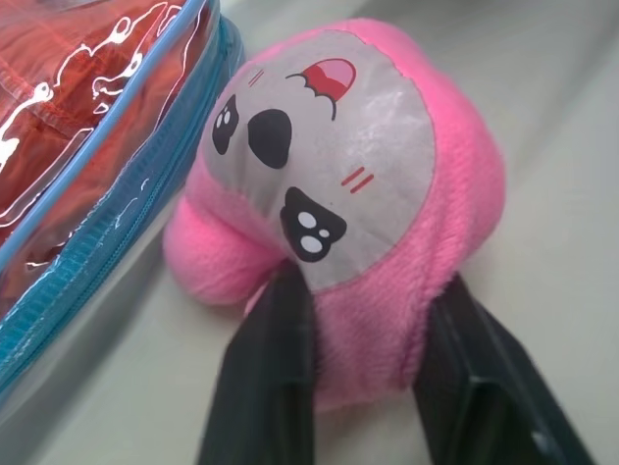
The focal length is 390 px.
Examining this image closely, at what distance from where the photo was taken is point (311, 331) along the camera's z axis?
0.203 ft

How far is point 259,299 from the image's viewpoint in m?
0.070

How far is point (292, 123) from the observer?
0.080 m

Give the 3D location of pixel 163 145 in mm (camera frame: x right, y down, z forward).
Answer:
(-54, -32, 142)

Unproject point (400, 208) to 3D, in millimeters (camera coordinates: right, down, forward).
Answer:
(16, -4, 67)

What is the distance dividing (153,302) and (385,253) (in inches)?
4.63

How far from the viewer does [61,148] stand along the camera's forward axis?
0.119m

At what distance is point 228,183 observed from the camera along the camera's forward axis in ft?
0.310

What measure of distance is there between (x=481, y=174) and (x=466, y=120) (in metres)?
0.011

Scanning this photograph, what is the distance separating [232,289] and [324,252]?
49mm

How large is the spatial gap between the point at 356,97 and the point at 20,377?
0.157 metres

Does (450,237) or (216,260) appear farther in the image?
(216,260)

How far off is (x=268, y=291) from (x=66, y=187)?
0.083 m

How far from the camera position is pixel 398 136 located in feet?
0.232

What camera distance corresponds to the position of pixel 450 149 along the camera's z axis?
0.069m

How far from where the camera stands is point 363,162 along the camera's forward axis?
0.071 m

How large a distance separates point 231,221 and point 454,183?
0.188ft

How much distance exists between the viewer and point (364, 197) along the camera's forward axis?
0.228 feet

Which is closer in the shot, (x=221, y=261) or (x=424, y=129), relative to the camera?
(x=424, y=129)

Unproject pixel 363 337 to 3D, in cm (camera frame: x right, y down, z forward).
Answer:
(0.9, 1.9, 6.8)

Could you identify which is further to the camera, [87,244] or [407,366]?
[87,244]
